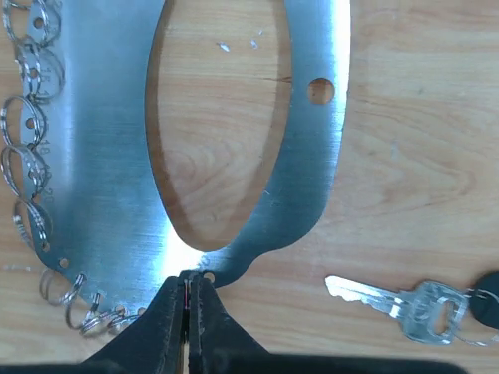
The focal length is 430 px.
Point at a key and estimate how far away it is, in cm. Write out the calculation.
Pixel: (412, 306)
Opposite edges: (328, 287), (460, 320)
Size in the image = √((460 - 328)² + (320 - 287)²) = 136 px
Real size ≈ 5.1 cm
Distance = focal length × real size / size in the image = 430 × 5.1 / 136 = 16.1 cm
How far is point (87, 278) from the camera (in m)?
0.176
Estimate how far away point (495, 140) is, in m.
0.154
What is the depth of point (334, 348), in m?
0.171
